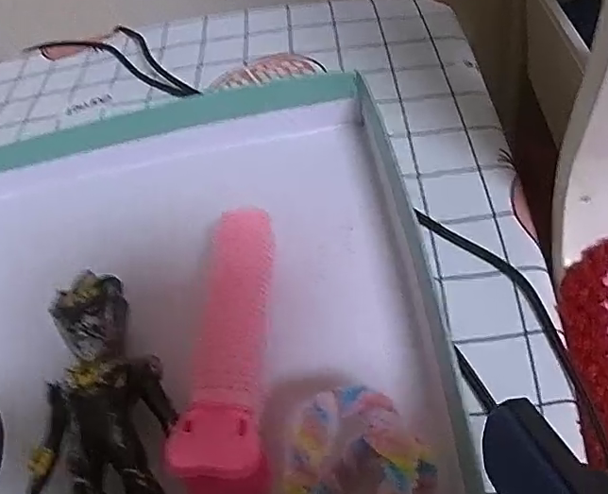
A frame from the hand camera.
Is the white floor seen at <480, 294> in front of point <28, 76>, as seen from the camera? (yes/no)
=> Yes.
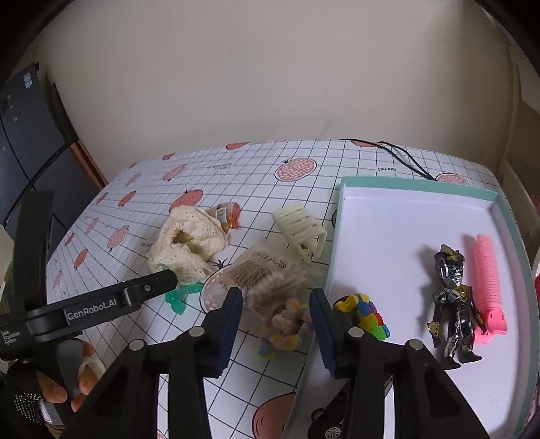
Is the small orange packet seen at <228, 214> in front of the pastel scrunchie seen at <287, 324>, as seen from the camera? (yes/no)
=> No.
